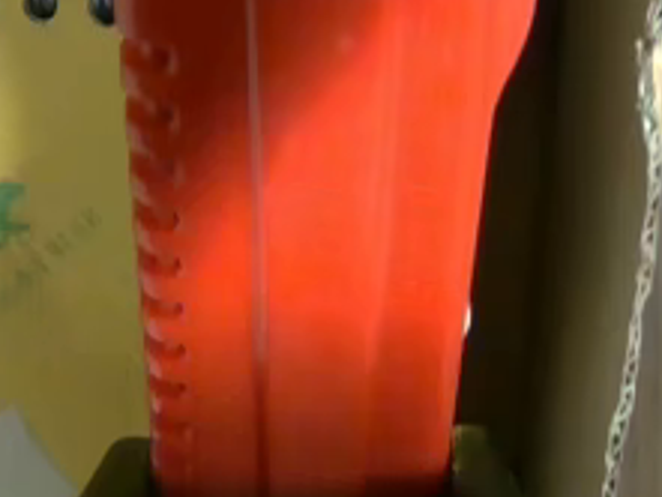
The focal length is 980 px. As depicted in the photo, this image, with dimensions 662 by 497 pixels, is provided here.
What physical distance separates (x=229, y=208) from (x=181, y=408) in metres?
0.017

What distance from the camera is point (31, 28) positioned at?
0.398 feet

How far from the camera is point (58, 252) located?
0.129 m

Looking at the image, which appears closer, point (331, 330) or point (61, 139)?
point (331, 330)

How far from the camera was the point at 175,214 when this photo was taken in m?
0.067

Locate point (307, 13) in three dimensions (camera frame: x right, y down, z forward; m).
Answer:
(-0.002, -0.015, 0.060)

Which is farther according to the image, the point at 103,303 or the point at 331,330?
the point at 103,303

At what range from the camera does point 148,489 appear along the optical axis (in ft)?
0.269

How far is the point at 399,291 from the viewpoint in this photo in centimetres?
6.9

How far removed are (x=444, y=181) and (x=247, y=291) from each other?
16mm

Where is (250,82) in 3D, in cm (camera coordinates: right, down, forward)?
(-0.5, -1.1, 6.2)

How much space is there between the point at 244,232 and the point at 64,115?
6.6cm

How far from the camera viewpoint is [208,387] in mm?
73

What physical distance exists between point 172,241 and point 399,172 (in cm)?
1.7

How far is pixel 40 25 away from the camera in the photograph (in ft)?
0.397

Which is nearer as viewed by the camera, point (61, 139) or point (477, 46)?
point (477, 46)

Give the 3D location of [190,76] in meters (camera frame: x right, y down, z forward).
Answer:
(-0.009, -0.011, 0.062)

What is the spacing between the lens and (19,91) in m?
0.124

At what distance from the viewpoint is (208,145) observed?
0.064 m
